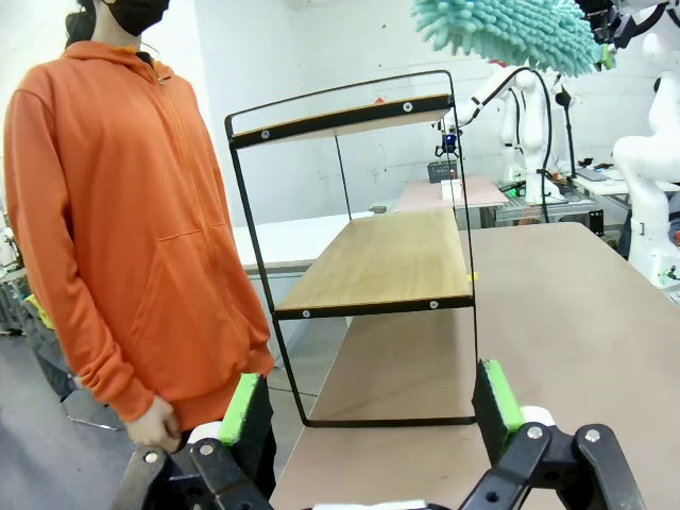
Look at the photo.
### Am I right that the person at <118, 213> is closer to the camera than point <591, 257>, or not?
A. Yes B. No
A

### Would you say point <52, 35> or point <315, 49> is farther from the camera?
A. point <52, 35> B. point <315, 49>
B

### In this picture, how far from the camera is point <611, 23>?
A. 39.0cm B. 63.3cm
A

